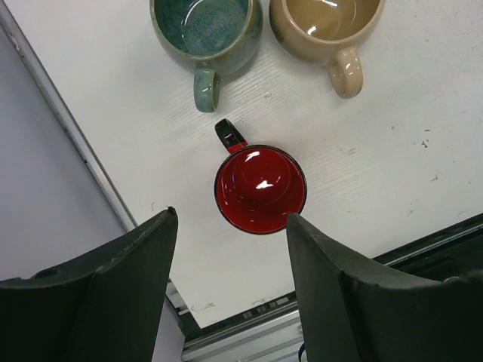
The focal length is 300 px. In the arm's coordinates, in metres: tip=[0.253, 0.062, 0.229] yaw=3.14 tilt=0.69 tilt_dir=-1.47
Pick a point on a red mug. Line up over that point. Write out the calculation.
Red mug: at (260, 188)
Where the gripper would land: (253, 162)
Gap right in the picture ≈ 0.008 m
Gap up in the picture ≈ -0.033 m
Picture right, in the arm's axes = (cos(yaw), sin(yaw)) = (cos(3.14), sin(3.14)) = (-1.000, 0.002)
Picture up, in the arm's axes = (-sin(yaw), cos(yaw)) = (-0.002, -1.000)
Move = gap right × picture right + gap up × picture up = 0.008 × (-1.000, 0.002) + (-0.033) × (-0.002, -1.000) = (-0.008, 0.033) m
Target = tip + move = (0.253, 0.062) + (-0.008, 0.033) = (0.245, 0.095) m
Distance to move = √((-0.008)² + 0.033²) = 0.034 m
Lined up before moving (within 0.02 m)? 0.034 ≥ 0.02, so no
